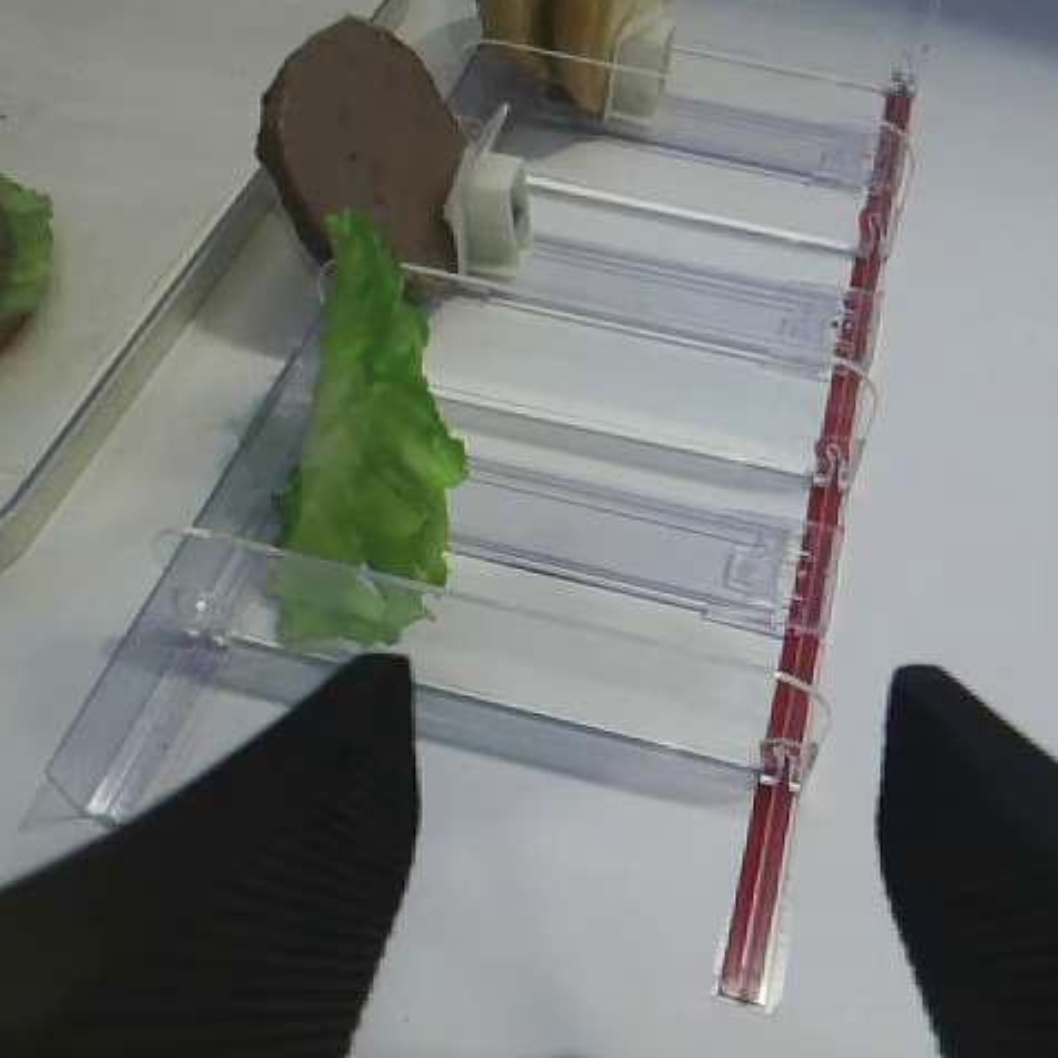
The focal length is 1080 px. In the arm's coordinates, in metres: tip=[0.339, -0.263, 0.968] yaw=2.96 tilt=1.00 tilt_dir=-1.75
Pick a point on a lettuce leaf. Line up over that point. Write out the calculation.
Lettuce leaf: at (378, 467)
Spot straight below the gripper: (659, 1010)
Offset right in the picture ≈ -0.069 m
Offset up in the picture ≈ 0.111 m
Picture right, in the arm's axes = (cos(yaw), sin(yaw)) = (cos(2.96), sin(2.96)) = (-0.984, 0.181)
Picture up, in the arm's axes = (-sin(yaw), cos(yaw)) = (-0.181, -0.984)
Move = offset right * picture right + offset up * picture up = -0.069 * (-0.984, 0.181) + 0.111 * (-0.181, -0.984) = (0.048, -0.122) m
New position = tip + move = (0.339, -0.263) + (0.048, -0.122) = (0.387, -0.385) m
Distance to move = sqrt(0.048^2 + (-0.122)^2) = 0.131 m
Lined up before moving (within 0.02 m)? 0.131 >= 0.02, so no
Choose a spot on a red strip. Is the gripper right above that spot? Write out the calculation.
Red strip: at (774, 803)
Spot straight below the gripper: (659, 1010)
Offset right in the picture ≈ 0.031 m
Offset up in the picture ≈ 0.051 m
Picture right, in the arm's axes = (cos(yaw), sin(yaw)) = (cos(2.96), sin(2.96)) = (-0.984, 0.181)
Picture up, in the arm's axes = (-sin(yaw), cos(yaw)) = (-0.181, -0.984)
Move = offset right * picture right + offset up * picture up = 0.031 * (-0.984, 0.181) + 0.051 * (-0.181, -0.984) = (-0.040, -0.045) m
New position = tip + move = (0.339, -0.263) + (-0.040, -0.045) = (0.299, -0.308) m
Distance to move = sqrt((-0.040)^2 + (-0.045)^2) = 0.060 m
Lined up (within 0.02 m)? 0.060 >= 0.02, so no
